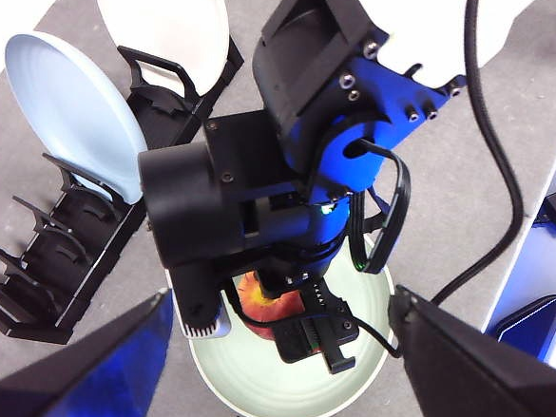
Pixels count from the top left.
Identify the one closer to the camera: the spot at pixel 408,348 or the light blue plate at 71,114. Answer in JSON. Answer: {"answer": "spot at pixel 408,348"}
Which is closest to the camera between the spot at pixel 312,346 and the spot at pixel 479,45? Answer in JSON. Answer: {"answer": "spot at pixel 479,45"}
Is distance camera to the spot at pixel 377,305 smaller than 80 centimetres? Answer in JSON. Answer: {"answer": true}
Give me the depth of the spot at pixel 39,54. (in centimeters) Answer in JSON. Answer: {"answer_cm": 45.1}
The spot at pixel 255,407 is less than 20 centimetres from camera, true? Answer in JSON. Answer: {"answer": false}
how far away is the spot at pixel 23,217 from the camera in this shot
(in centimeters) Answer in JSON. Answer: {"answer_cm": 58.1}
